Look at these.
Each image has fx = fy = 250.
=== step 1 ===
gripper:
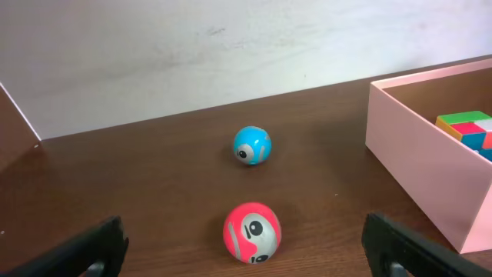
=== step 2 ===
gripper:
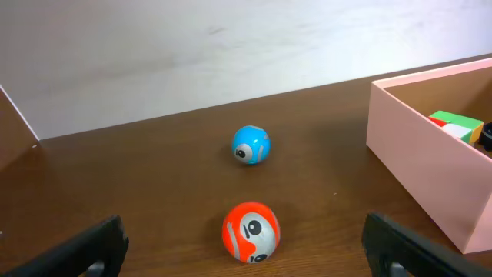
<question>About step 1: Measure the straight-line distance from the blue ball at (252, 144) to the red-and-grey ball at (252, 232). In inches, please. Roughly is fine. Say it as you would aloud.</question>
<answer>six inches</answer>
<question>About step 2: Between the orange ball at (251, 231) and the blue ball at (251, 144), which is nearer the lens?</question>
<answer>the orange ball</answer>
